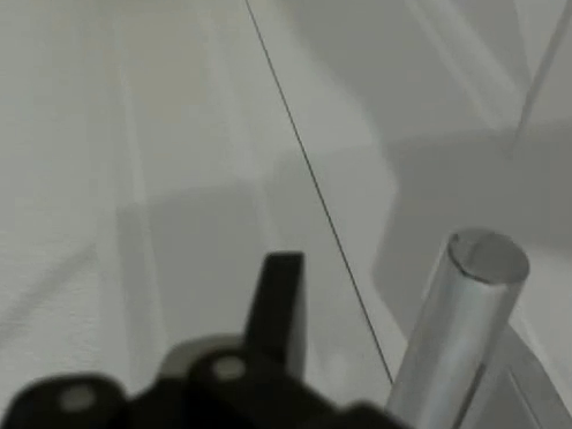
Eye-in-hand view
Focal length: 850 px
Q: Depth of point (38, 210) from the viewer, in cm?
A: 62.1
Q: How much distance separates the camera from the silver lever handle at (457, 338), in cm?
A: 18.8
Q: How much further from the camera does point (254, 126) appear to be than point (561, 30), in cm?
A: 23.8
